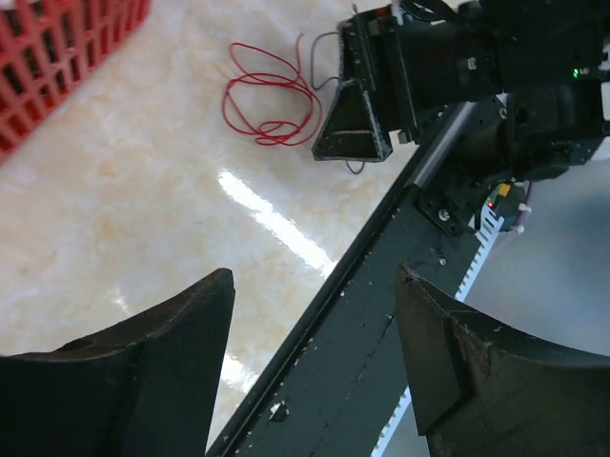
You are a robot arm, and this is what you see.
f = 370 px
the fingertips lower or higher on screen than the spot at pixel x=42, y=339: Higher.
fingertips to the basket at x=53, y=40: 0.20m.
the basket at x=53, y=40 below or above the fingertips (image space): Above.
